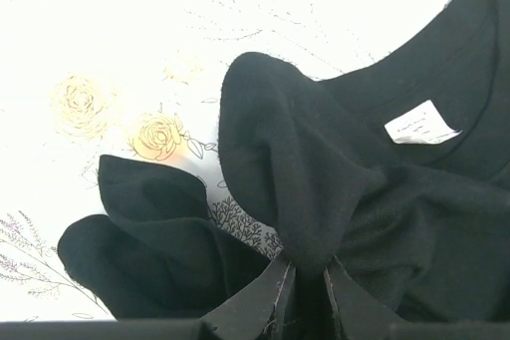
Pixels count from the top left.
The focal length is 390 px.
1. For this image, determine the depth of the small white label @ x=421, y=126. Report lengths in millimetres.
215 mm
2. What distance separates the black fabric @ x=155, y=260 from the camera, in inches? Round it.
7 in
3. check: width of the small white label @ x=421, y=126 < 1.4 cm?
No
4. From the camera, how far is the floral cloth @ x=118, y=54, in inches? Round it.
8 in
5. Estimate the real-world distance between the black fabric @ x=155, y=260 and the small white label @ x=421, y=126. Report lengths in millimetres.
153 mm
